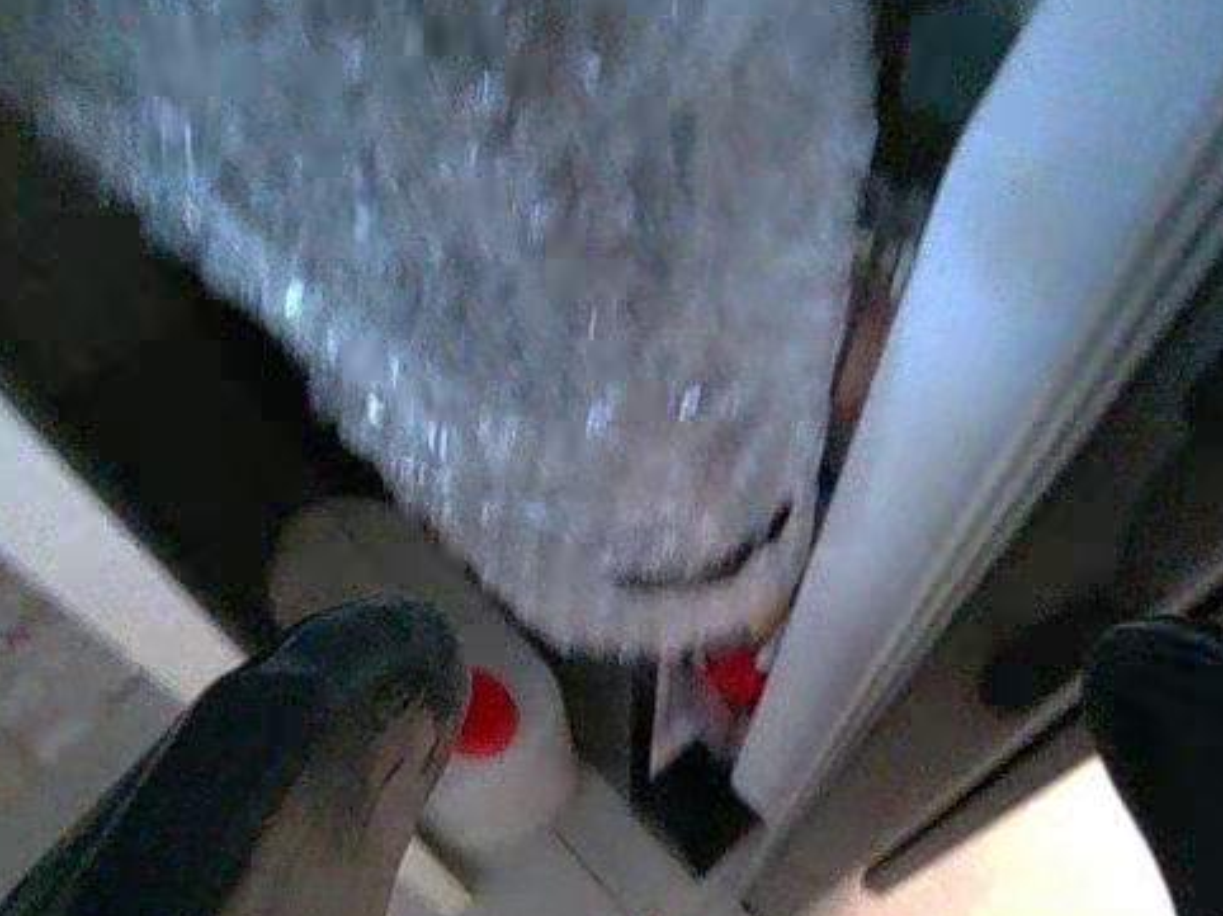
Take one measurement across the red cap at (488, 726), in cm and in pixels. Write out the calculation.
Physical size: about 4.2 cm
Edge pixels: (482, 757), (499, 681)
Size in the image = sqrt((499 - 482)^2 + (757 - 681)^2) = 78 px
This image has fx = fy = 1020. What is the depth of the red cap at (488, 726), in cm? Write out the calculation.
Distance from the camera = focal length * physical size / size in the image = 1020 * 4.2 / 78 = 54.9 cm
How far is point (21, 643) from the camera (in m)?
0.764
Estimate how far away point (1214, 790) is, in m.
0.085
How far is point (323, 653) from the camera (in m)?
0.082
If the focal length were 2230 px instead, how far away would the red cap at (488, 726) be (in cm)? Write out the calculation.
Distance from the camera = focal length * physical size / size in the image = 2230 * 4.2 / 78 = 120.1 cm
